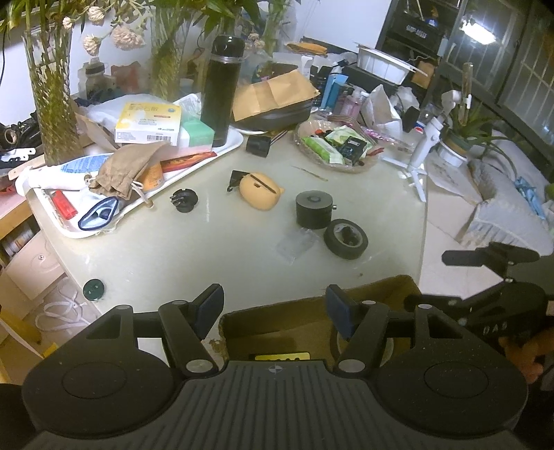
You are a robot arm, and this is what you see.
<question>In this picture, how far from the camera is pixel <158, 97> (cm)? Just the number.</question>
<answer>46.7</answer>
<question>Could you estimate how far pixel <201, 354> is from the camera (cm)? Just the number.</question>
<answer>6.5</answer>
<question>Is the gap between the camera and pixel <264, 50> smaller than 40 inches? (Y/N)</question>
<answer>Y.</answer>
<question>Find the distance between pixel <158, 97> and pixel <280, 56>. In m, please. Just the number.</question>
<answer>0.452</answer>
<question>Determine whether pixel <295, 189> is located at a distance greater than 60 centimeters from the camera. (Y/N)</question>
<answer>N.</answer>
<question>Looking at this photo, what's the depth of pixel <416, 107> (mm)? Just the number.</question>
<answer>994</answer>
